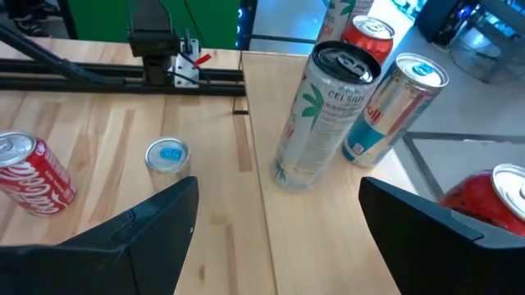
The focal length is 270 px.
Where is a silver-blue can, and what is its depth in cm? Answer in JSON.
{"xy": [394, 106], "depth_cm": 26.7}
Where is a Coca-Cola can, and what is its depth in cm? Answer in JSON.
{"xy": [34, 177], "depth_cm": 31.4}
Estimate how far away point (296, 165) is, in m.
0.271
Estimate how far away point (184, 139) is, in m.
0.506
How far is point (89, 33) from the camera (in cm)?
142.1
